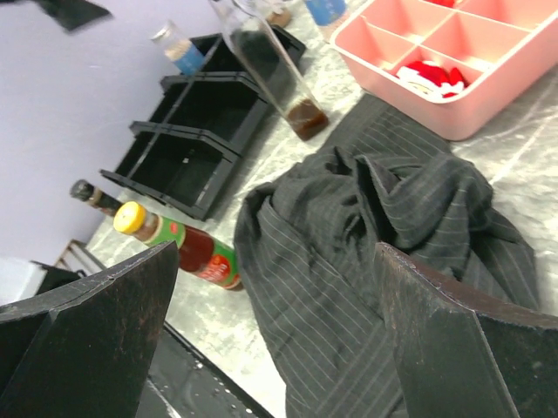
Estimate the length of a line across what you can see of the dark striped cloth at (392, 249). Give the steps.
Physical span ≈ 27.1 cm
Edges: (269, 351), (482, 176)
Span in the image = √((482 − 269)² + (351 − 176)²) = 276 px
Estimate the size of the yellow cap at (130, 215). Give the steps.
Physical span ≈ 3.4 cm
Edges: (122, 233), (137, 202)
Span in the image = √((137 − 122)² + (233 − 202)²) = 34 px
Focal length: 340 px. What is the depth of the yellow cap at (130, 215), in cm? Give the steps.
Distance = focal length × physical span ÷ span in the image = 340 × 3.4 ÷ 34 = 34.0 cm
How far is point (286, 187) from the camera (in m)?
0.428
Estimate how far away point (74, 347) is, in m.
0.080
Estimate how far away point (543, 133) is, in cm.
36.0
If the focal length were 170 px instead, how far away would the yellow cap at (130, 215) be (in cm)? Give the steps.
Distance = focal length × physical span ÷ span in the image = 170 × 3.4 ÷ 34 = 17.0 cm
